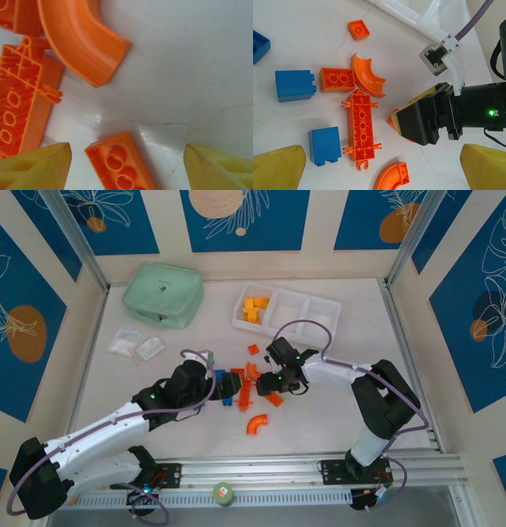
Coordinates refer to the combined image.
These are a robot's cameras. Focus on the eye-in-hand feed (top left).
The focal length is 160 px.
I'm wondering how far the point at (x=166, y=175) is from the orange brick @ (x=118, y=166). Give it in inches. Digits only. 1.3
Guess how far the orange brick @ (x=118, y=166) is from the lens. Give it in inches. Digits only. 4.1
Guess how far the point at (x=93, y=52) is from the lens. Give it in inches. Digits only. 3.6
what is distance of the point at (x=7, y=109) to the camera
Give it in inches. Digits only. 4.2
